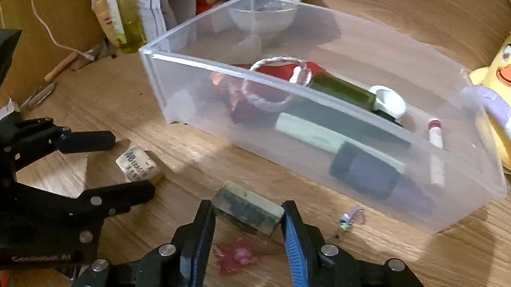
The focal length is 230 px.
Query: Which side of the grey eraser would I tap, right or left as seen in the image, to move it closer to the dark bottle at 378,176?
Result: left
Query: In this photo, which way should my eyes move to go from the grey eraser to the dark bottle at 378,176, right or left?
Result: right
